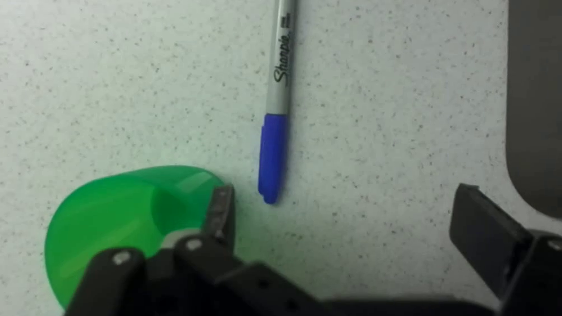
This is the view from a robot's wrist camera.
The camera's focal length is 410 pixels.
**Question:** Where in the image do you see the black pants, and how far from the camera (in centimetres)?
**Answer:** The camera can't see the black pants from here.

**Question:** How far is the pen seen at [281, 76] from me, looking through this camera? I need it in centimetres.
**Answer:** about 22.8 cm

